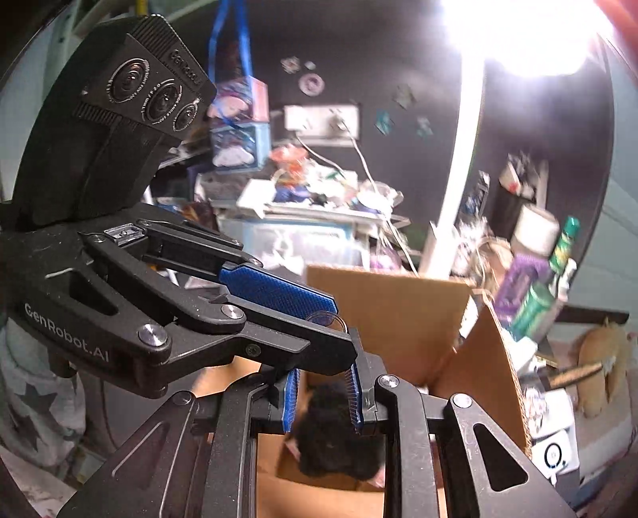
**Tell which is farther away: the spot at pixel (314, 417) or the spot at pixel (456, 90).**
The spot at pixel (456, 90)

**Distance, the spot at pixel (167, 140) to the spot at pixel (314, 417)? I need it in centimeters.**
Approximately 22.3 cm

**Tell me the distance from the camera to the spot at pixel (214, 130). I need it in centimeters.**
Approximately 35.8 cm

